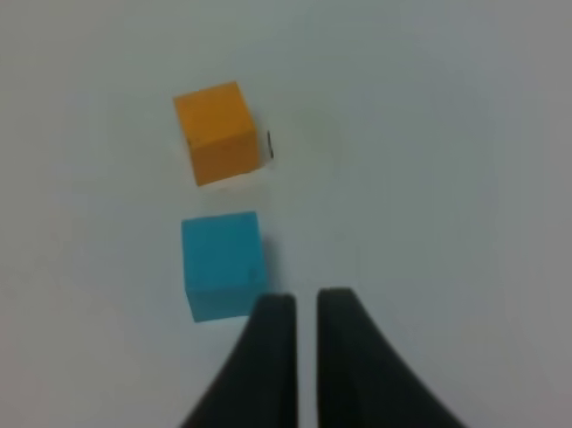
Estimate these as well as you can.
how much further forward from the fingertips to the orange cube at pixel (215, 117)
That'd be 28.3 cm.
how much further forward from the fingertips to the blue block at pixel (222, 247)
That'd be 21.2 cm.
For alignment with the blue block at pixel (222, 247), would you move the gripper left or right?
I'm going with left.
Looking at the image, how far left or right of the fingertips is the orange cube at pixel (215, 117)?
2.8 cm left.
